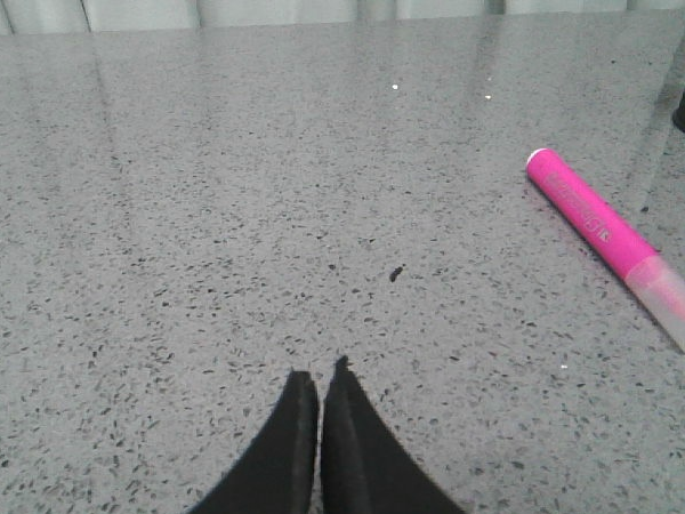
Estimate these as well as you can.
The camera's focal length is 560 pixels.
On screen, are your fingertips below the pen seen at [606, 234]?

Yes

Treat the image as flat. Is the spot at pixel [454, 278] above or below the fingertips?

Above

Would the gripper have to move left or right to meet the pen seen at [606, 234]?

Right

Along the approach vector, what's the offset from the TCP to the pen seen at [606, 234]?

0.11 m

